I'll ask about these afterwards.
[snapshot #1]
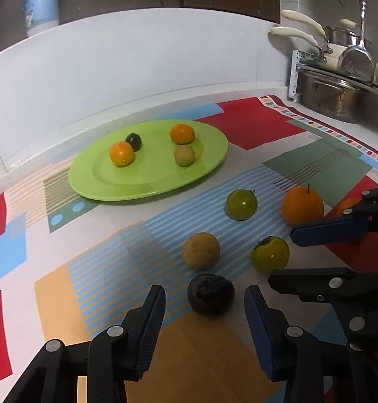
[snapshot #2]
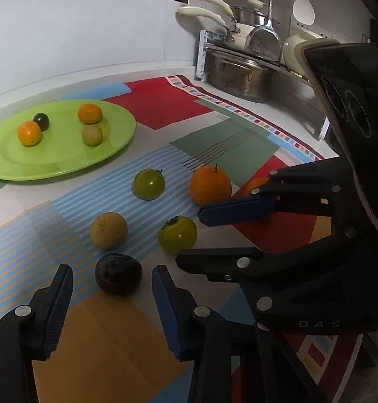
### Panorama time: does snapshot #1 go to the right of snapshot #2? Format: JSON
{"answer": "no"}

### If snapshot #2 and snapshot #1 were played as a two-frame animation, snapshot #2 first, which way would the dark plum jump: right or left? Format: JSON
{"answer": "right"}

